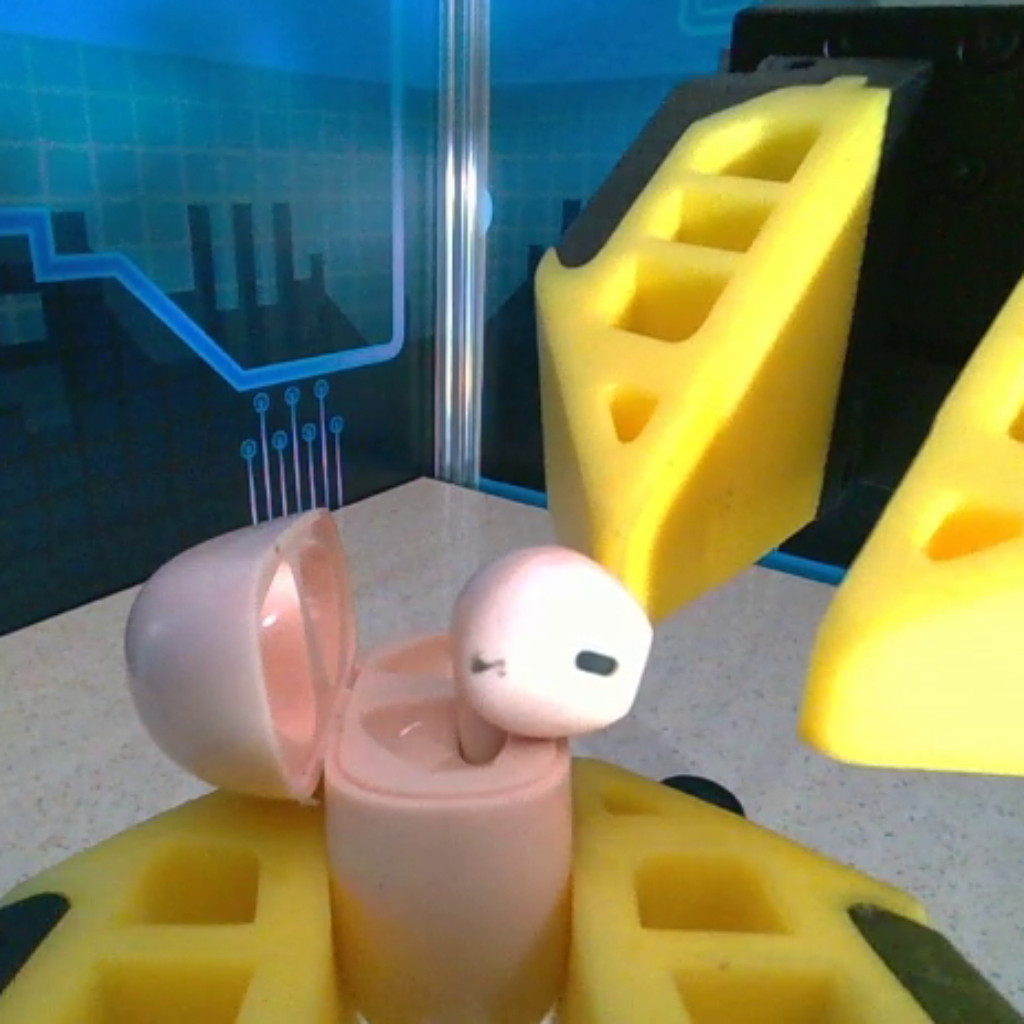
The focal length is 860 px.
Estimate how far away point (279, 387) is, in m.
0.786
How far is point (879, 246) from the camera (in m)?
0.102
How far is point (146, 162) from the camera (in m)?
0.641
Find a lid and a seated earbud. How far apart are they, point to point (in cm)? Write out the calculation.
Lid: at (239, 636), depth ≈ 6.2 cm
Seated earbud: at (555, 638), depth ≈ 6.5 cm
Gap across the image ≈ 2.3 cm
Depth gap = 6.5 − 6.2 = 0.3 cm
Straight-line distance = √(gap across the image² + depth gap²) = √(2.3² + 0.3²) = 2.3 cm
